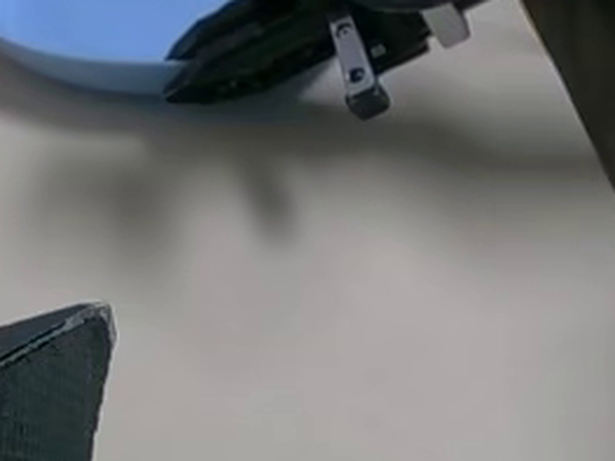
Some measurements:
- What's the depth to the point at [57, 148]? Roughly is fine.
- 351 millimeters
- What's the z-distance of the point at [394, 62] from the camera? Roughly is fine.
- 334 millimeters
- What's the depth of the point at [365, 29] in this frame? Roughly is fine.
- 318 millimeters
- Can you tell how far the point at [246, 120] is from the camera? Roughly is fine.
- 367 millimeters
- Quick sanity check: the point at [349, 211] more than 800 millimeters out from the camera? (yes/no)
- No
- Please report the distance between the lens and the point at [199, 160]. Roughly is fine.
- 346 millimeters
